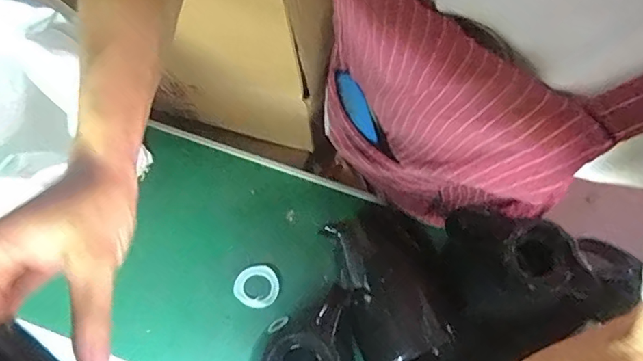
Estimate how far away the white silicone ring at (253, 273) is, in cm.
68.9
